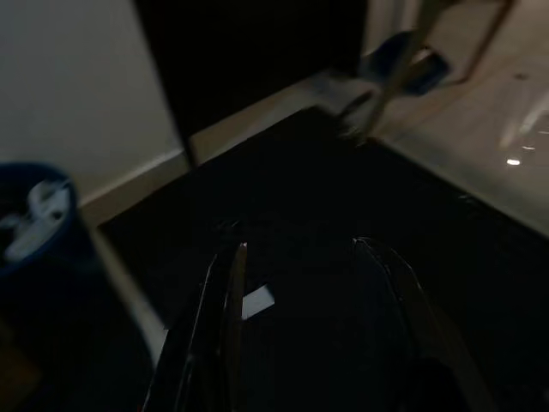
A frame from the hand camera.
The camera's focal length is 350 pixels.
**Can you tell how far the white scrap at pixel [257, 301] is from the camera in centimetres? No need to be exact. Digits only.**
84

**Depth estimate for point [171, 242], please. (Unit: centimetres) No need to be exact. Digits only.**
96

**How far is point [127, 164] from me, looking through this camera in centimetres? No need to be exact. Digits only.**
100

